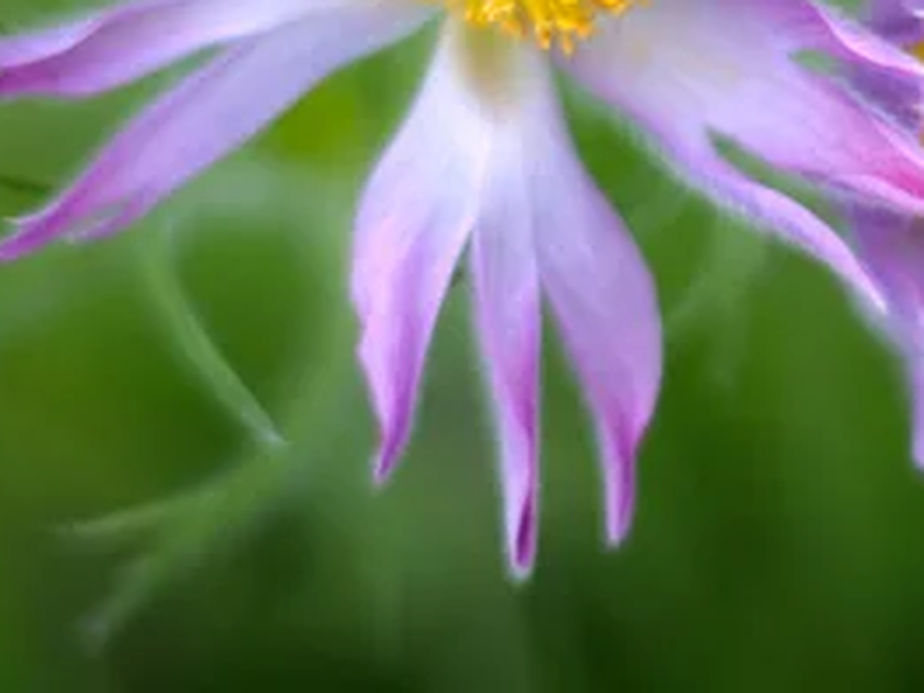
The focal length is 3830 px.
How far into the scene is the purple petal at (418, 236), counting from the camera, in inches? 9.2
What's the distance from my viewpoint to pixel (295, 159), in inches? 11.4
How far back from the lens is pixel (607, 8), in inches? 9.8
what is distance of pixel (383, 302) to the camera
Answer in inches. 9.0
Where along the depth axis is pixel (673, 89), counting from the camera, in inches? 9.7
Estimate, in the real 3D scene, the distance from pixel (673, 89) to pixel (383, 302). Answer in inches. 1.1
